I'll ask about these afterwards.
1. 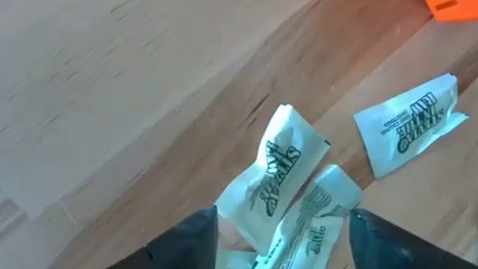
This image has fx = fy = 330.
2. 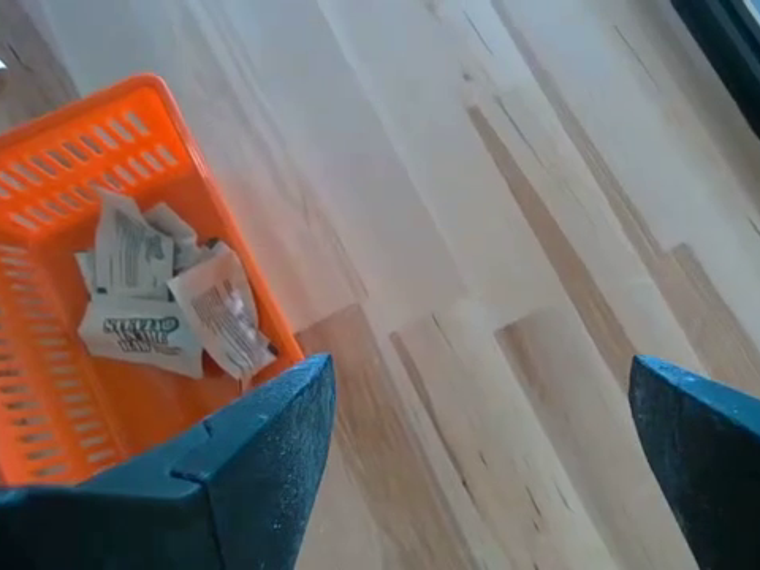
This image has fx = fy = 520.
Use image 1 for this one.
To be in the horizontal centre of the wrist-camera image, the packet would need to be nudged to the left.
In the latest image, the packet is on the left.
